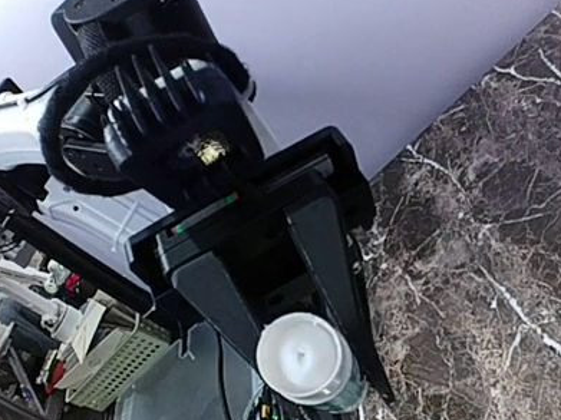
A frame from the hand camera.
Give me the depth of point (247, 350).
16.4 cm

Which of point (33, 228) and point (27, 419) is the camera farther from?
Point (27, 419)

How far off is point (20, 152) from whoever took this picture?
37.5 cm

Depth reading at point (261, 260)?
19.4 cm

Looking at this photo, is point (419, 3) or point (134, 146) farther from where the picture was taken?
Point (419, 3)

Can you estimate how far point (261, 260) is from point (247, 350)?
4.1 cm

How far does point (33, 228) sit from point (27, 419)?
297.6 cm

